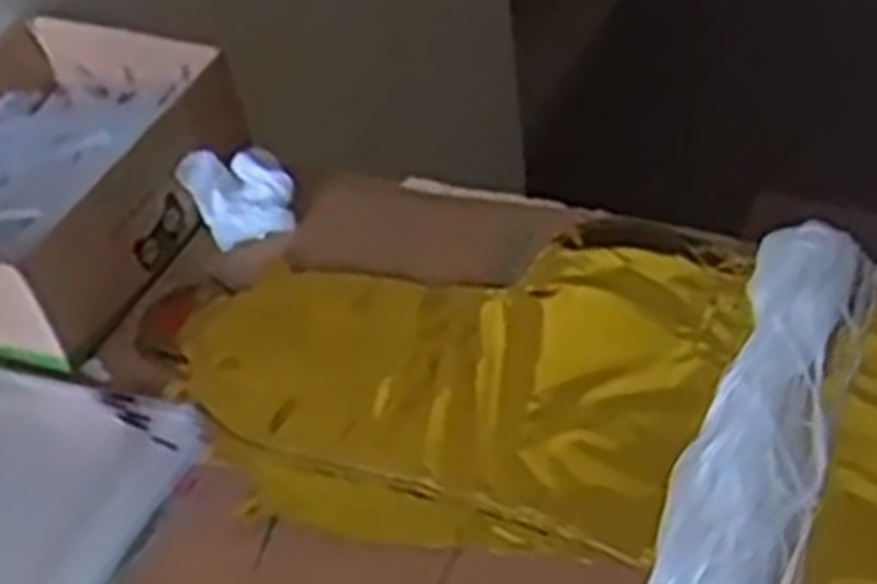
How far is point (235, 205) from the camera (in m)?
0.668
